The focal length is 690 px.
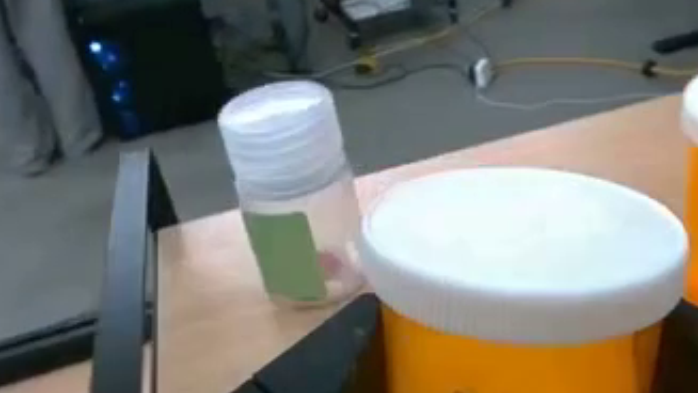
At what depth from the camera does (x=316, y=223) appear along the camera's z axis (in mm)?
191

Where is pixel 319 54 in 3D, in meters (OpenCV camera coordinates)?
(-0.099, -0.520, 2.599)

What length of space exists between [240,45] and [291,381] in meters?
2.683

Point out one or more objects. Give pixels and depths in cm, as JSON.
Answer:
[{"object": "orange bottle", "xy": [524, 366], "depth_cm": 8.1}]

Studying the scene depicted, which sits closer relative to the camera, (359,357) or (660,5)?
(359,357)

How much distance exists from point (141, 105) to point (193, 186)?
355mm

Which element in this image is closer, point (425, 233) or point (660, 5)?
point (425, 233)

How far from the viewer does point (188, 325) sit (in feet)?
0.706

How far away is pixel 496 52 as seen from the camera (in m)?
2.347

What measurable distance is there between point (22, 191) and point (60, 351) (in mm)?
1934

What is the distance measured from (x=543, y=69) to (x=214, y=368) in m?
2.131

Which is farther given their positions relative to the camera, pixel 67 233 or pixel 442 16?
pixel 442 16

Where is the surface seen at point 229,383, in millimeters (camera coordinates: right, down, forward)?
(-32, 51, 192)

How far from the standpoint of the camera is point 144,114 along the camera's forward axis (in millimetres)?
2186

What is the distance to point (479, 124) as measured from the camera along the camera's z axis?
192.7 centimetres

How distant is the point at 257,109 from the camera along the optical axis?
0.190 metres

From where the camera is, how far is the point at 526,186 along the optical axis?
0.349ft

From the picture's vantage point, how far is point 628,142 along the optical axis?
27.9cm
